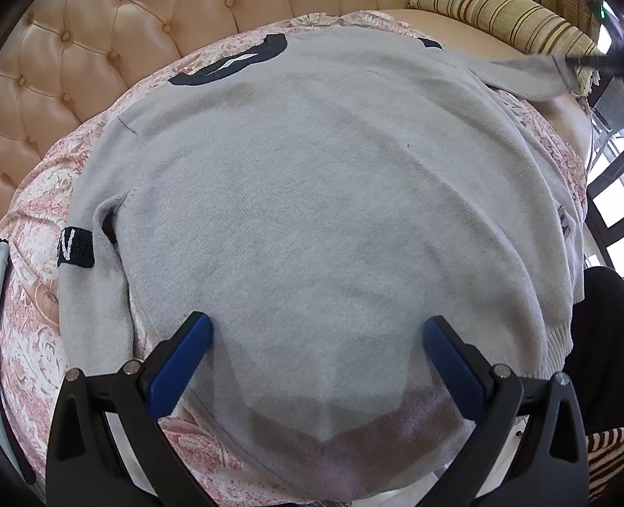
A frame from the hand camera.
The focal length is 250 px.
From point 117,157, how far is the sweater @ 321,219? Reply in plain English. The distance of point 117,157 from the sweater @ 321,219 is about 201 mm.
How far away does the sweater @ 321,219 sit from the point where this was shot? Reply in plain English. From the lens, the sweater @ 321,219 is about 128 mm away.
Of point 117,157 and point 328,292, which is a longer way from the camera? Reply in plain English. Depth comparison of point 117,157 and point 328,292: the farther is point 117,157.
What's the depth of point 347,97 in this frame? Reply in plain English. In camera coordinates, point 347,97 has a depth of 158 mm.
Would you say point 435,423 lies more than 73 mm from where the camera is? Yes
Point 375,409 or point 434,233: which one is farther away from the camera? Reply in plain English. Measured from the camera, the farther of point 375,409 and point 434,233 is point 434,233.
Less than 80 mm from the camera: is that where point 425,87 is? No
